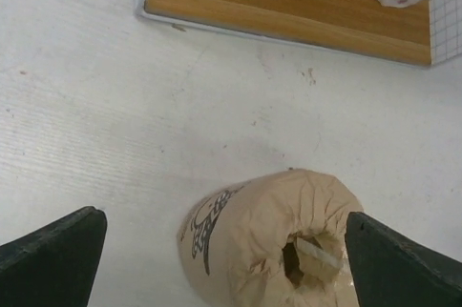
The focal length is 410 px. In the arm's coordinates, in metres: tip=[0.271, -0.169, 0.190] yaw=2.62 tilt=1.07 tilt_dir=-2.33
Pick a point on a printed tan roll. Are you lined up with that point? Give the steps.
Printed tan roll: at (263, 231)
Spot straight below the gripper: (138, 222)
Error right in the image ~ 0.046 m
Error up in the image ~ -0.004 m
Image right, in the arm's axes = (cos(yaw), sin(yaw)) = (cos(2.62), sin(2.62)) = (-0.867, 0.498)
Image up, in the arm's axes = (-sin(yaw), cos(yaw)) = (-0.498, -0.867)
Move = error right * image right + error up * image up = 0.046 * (-0.867, 0.498) + (-0.004) * (-0.498, -0.867) = (-0.038, 0.026) m
Goal = tip + move = (0.271, -0.169) + (-0.038, 0.026) = (0.233, -0.143) m
Length of the move = sqrt((-0.038)**2 + 0.026**2) = 0.046 m
Lined up (within 0.02 m)? 0.046 >= 0.02, so no
